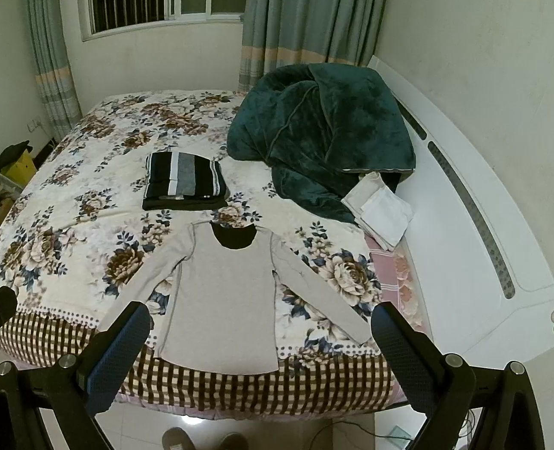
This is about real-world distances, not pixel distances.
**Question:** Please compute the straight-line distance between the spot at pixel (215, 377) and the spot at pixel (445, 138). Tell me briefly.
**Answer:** Close to 115.1 centimetres.

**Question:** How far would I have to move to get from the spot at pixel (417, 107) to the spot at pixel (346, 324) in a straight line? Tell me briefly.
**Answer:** My estimate is 105.1 centimetres.

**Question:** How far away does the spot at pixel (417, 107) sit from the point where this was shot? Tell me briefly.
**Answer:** 106.1 centimetres from the camera.

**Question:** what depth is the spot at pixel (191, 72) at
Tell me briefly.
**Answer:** It's 162.0 centimetres away.

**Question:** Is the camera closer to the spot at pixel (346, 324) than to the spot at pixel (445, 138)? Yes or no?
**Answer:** Yes.

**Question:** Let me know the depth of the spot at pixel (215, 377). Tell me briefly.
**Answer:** The camera is 52.0 centimetres from the spot at pixel (215, 377).

